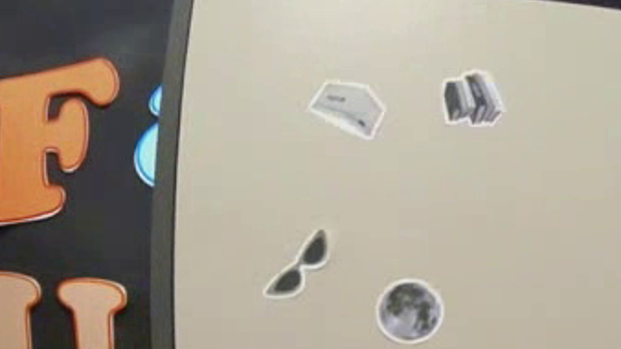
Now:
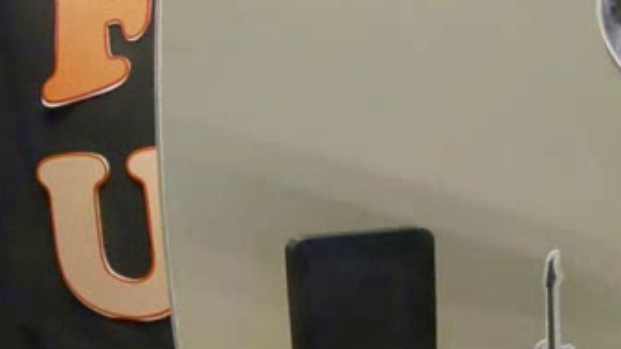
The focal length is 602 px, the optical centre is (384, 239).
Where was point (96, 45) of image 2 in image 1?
[34, 169]
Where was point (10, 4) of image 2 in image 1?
out of view
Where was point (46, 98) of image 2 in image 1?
out of view
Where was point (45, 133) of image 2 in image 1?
out of view
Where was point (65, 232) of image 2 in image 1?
out of view
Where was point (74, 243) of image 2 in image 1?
out of view
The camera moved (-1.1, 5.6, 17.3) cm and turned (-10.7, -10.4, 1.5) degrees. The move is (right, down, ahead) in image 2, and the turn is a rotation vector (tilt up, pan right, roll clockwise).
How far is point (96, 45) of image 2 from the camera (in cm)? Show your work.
Match in image 1: (34, 169)
Lens distortion: too large to triangulate
Depth by eye ≈ 85.0 cm
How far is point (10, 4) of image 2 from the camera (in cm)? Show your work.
Match in image 1: out of view, so can't triangulate
Depth by eye ≈ 88.8 cm
